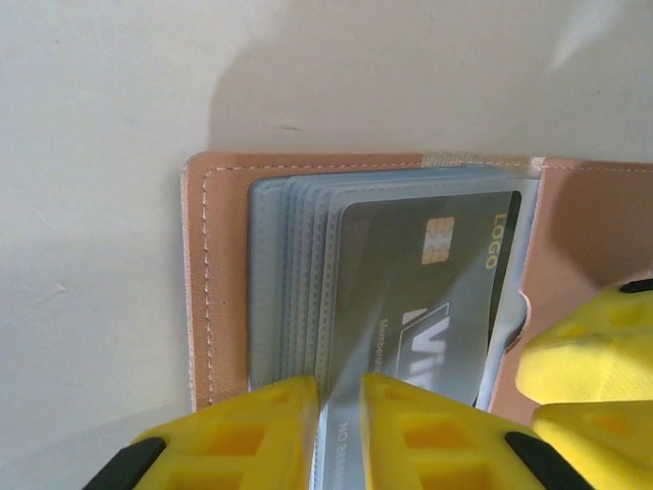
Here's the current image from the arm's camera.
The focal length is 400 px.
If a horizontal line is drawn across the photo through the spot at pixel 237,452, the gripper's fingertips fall above it.
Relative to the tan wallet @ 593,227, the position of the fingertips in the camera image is lower.
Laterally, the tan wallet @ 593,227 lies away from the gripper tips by 9.7 cm to the right.
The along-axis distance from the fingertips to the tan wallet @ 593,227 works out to 6.8 cm.
